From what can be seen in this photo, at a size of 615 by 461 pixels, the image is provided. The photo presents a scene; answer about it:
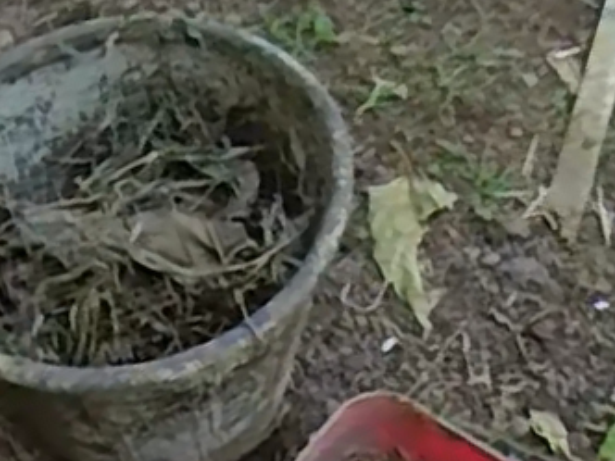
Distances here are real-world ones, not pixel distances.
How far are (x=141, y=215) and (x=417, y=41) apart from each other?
1.431 feet

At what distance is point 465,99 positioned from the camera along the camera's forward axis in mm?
981

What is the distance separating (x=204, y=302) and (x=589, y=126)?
0.43 metres

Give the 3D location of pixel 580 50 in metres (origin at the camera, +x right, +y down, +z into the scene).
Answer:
(0.251, -0.166, 1.056)

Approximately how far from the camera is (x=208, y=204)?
693 millimetres

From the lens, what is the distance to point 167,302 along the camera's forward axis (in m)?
0.68

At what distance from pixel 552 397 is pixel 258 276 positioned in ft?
0.86

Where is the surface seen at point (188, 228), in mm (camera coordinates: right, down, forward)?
(-74, -1, 688)

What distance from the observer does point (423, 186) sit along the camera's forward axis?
2.958 feet

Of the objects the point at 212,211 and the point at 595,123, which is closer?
the point at 212,211

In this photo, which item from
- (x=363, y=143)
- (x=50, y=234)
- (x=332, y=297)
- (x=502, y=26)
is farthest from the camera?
(x=502, y=26)

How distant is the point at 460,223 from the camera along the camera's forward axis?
88.6 centimetres

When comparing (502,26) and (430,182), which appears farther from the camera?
(502,26)

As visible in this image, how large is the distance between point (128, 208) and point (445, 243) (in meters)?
0.29

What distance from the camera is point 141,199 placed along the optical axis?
0.68 metres

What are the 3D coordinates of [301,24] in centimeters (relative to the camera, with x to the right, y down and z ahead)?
(-0.6, -19.1, 104.0)

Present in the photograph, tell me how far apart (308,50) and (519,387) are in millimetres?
376

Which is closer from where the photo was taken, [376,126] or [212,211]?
[212,211]

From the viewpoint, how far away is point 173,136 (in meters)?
0.72

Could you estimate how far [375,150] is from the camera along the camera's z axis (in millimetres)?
937

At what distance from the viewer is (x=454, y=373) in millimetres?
810

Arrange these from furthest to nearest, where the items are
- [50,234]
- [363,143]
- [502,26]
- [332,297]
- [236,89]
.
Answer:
[502,26] > [363,143] > [332,297] > [236,89] > [50,234]
